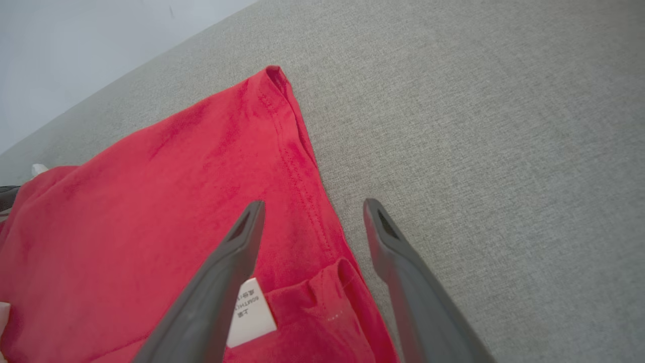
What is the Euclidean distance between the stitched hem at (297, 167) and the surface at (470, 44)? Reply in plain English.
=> I get 6.0 inches.
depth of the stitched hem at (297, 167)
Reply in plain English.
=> Somewhere near 6.4 inches.
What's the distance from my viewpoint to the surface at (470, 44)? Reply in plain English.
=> That's 6.8 inches.
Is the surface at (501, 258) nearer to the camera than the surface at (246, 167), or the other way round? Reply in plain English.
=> The surface at (501, 258) is nearer.
